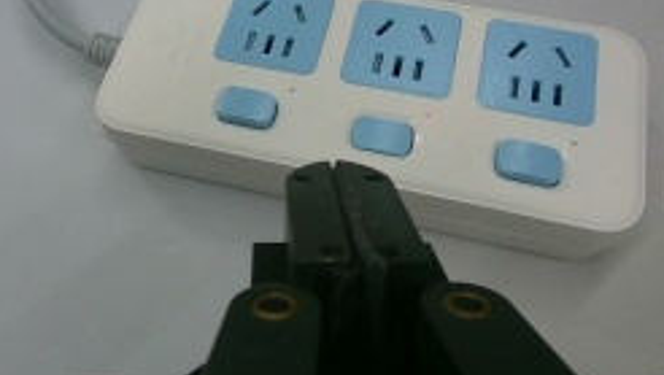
**Question:** Please tell me the depth of the spot at pixel 654,147 as seen from the camera. [millimetres] No need to be exact.
**Answer:** 206

**Question:** how far apart the spot at pixel 446,168 and the spot at pixel 365,39
[millimetres] No need to be exact.
**Answer:** 50

**Question:** Check whether the distance from the camera to the spot at pixel 446,168 exceeds 380 millimetres. True or false?
**Answer:** False.

**Question:** What's the distance to the spot at pixel 557,160 from the camera position (millimetres)? No need to be exact.
**Answer:** 169

**Question:** Between the spot at pixel 365,39 and the spot at pixel 12,44, how much farther out is the latter (millimetres)? No need to be exact.
**Answer:** 36

